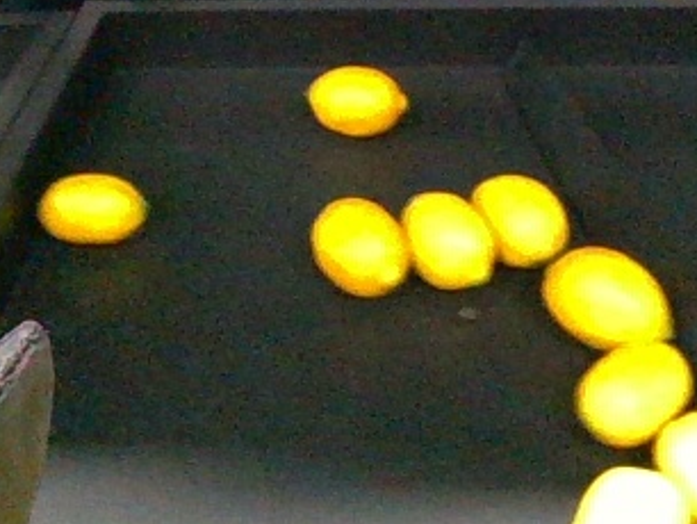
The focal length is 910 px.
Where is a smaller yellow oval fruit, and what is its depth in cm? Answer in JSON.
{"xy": [356, 101], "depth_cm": 86.7}
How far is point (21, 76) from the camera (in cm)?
87.0
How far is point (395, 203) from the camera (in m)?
0.809
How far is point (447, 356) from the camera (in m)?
0.661
